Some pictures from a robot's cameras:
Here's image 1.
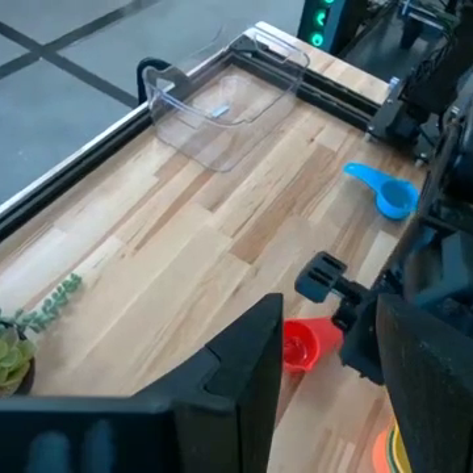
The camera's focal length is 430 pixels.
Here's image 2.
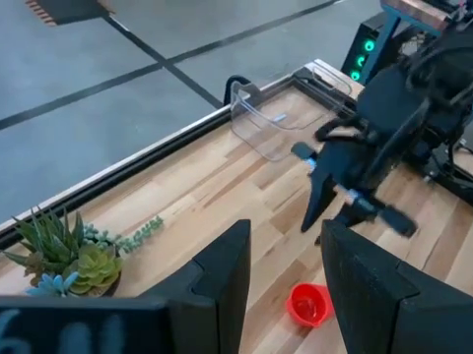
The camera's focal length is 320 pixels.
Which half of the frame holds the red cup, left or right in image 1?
Right
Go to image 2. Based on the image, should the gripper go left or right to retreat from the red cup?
Left
